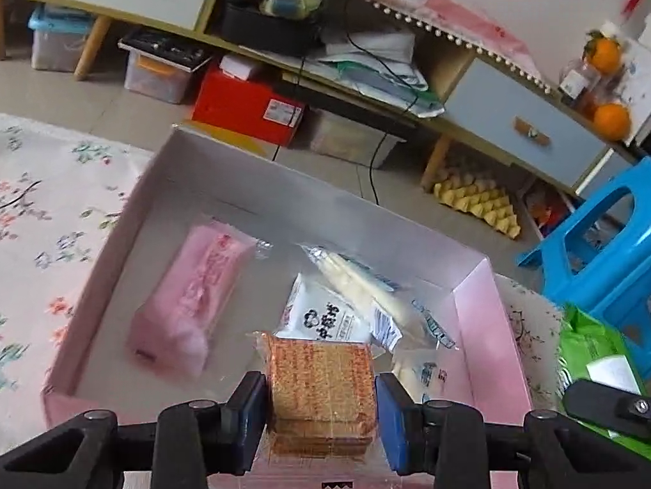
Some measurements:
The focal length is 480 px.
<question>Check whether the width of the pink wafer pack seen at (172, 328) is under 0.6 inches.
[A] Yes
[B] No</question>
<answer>[B]</answer>
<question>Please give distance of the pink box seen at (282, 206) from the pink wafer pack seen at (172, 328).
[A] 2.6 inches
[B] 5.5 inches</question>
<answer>[B]</answer>
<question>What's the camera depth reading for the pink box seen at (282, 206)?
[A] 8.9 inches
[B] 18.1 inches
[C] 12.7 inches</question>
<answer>[C]</answer>
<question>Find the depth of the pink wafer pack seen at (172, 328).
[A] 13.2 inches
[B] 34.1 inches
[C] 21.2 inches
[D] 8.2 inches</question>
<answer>[D]</answer>
